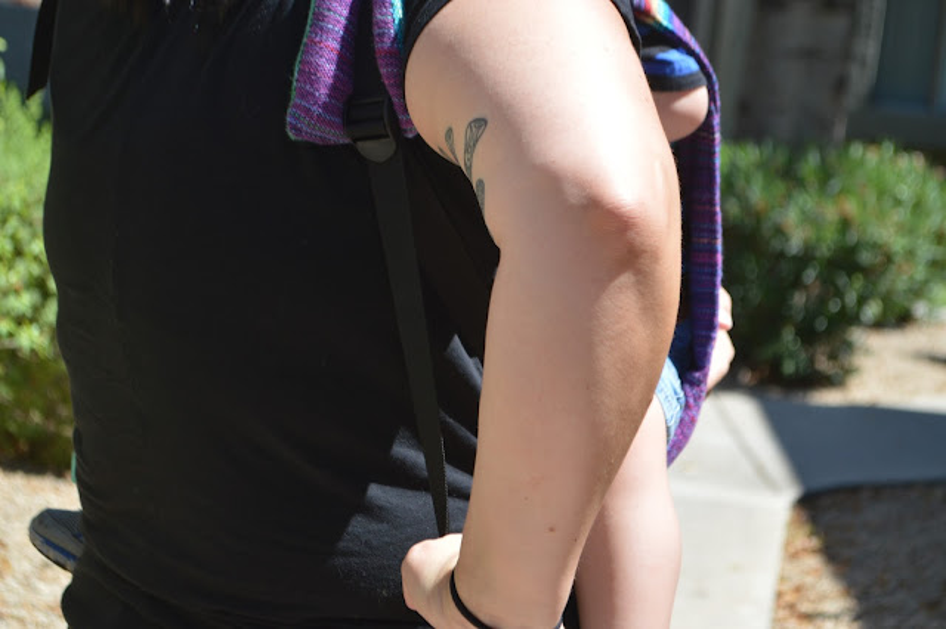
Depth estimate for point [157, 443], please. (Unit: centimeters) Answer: 120.5 centimeters.
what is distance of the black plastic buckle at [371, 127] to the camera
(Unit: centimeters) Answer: 106.2 centimeters.
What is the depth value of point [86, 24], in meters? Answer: 1.230 meters.
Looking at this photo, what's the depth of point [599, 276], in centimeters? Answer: 95.4 centimeters.
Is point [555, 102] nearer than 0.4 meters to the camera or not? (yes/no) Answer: No.
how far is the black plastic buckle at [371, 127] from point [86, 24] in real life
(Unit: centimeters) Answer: 28.2 centimeters.
